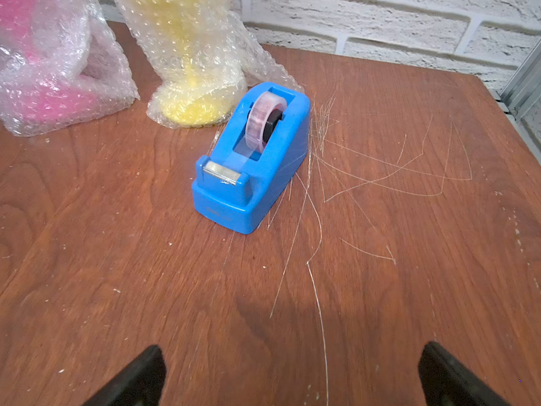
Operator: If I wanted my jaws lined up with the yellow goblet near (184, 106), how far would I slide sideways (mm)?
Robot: 102 left
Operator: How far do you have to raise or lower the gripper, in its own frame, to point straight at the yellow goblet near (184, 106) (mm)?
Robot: 64 up
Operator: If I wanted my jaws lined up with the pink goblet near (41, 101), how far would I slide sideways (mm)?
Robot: 206 left
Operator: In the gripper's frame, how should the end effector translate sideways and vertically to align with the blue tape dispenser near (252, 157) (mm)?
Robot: 33 left and 38 up
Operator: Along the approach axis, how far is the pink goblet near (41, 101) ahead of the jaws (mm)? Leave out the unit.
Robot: 158
